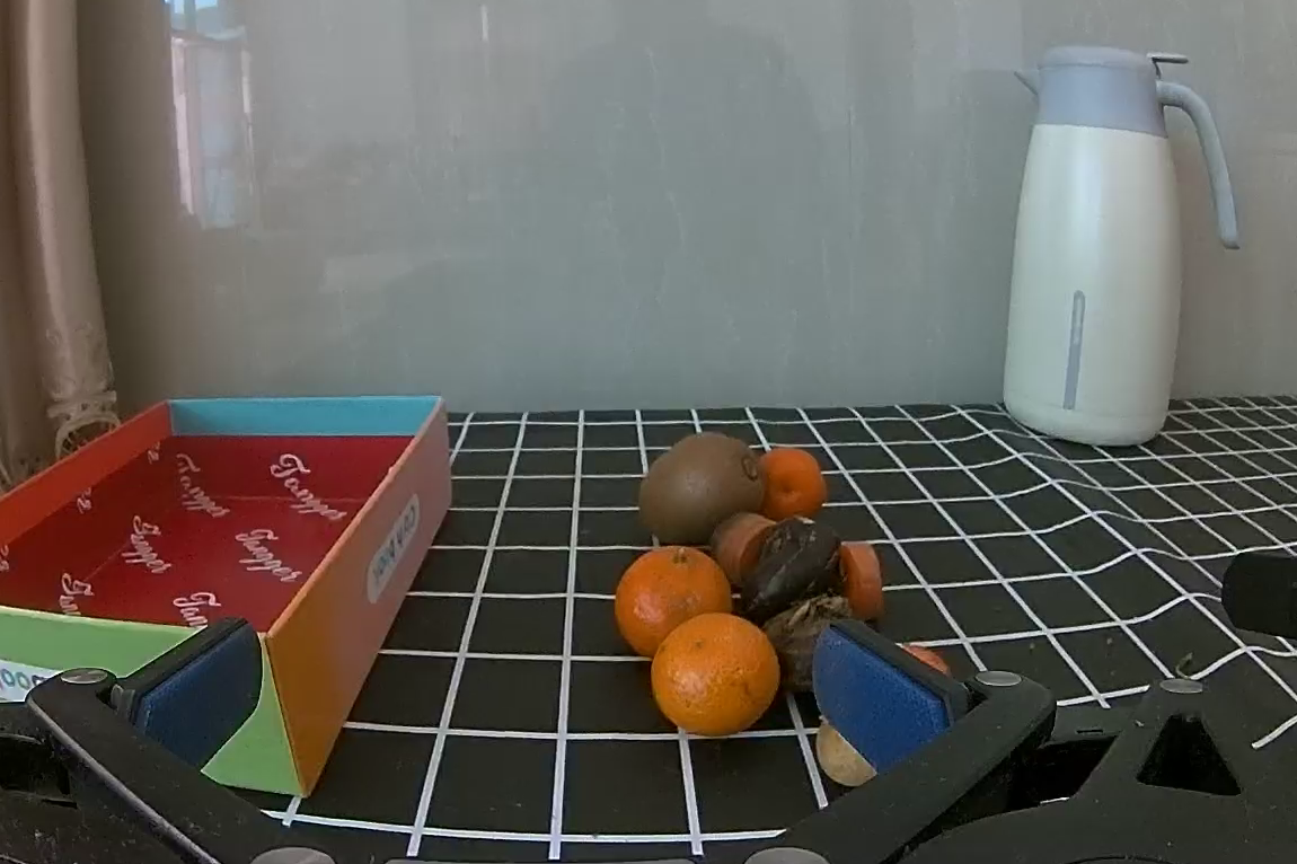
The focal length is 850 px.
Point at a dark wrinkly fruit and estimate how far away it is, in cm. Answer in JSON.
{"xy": [795, 567], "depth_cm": 29.5}
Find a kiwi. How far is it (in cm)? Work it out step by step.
Pixel: (707, 476)
Edge pixels: (644, 523), (753, 452)
Apparent span = sqrt((753 - 644)^2 + (523 - 452)^2) = 130 px
Physical span: about 5.8 cm
Depth = focal length * physical span / apparent span = 850 * 5.8 / 130 = 37.9 cm
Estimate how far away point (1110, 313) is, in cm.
45.3
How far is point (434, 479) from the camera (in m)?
0.399
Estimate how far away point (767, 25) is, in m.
0.552
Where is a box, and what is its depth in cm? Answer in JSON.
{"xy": [293, 517], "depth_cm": 42.9}
